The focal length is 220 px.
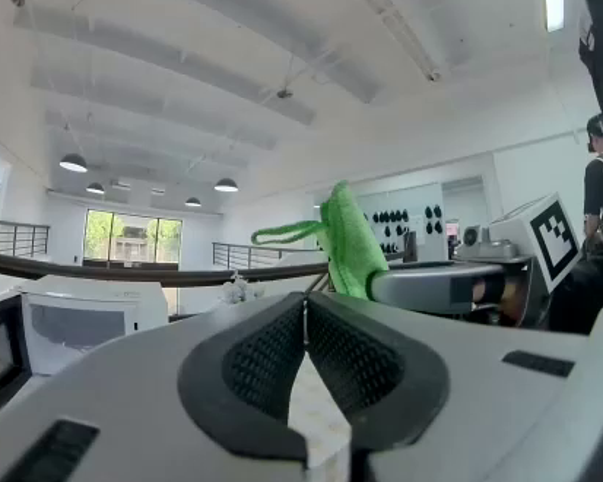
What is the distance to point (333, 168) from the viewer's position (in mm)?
3848

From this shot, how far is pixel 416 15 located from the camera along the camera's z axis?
1.382 meters

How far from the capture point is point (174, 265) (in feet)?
21.033

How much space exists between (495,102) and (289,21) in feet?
9.329

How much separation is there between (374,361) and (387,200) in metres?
5.371

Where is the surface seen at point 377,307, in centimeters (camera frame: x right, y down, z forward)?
(3.4, 3.1, 9.9)

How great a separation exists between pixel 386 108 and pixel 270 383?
392.8 centimetres

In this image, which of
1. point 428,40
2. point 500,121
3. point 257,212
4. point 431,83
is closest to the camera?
point 428,40

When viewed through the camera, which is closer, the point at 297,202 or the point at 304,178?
the point at 304,178

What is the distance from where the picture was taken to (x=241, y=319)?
8.9cm

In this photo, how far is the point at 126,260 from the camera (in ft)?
18.615

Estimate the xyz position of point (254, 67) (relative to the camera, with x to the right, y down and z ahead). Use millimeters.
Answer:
(-725, -2541, 2599)

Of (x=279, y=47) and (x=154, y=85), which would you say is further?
(x=154, y=85)

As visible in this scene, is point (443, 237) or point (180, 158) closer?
point (443, 237)

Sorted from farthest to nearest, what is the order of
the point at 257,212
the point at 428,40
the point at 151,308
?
1. the point at 257,212
2. the point at 428,40
3. the point at 151,308

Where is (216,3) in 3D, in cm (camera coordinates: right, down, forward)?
(-93.1, -241.0, 138.1)

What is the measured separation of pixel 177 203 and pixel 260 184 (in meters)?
2.781

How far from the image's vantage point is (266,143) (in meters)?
4.696

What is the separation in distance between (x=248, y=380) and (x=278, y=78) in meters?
3.780

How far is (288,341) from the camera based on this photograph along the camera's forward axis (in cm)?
10.1

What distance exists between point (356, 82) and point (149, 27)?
316.4cm

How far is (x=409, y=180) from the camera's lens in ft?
14.043

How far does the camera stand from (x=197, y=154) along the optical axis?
16.062 feet
